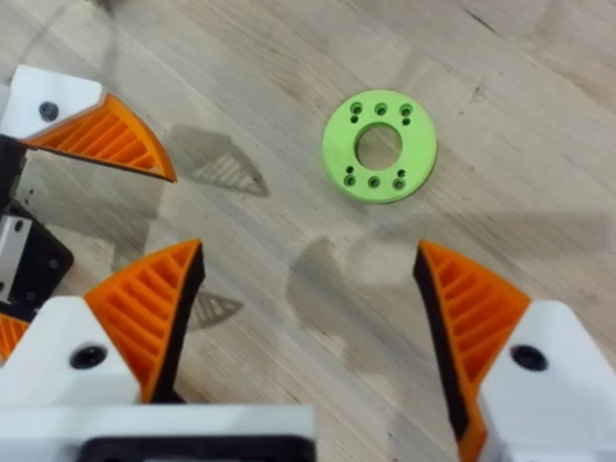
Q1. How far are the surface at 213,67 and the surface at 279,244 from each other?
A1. approx. 163 millimetres

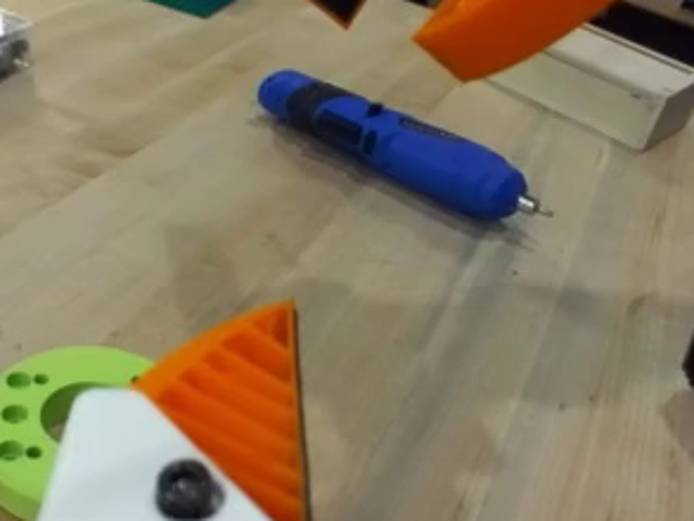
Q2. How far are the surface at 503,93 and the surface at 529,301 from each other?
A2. approx. 322 millimetres

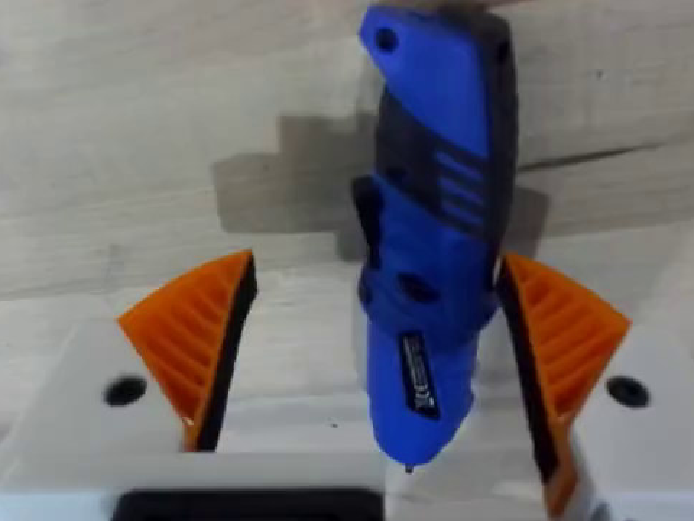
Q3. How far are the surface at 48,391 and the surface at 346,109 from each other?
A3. approx. 129 millimetres

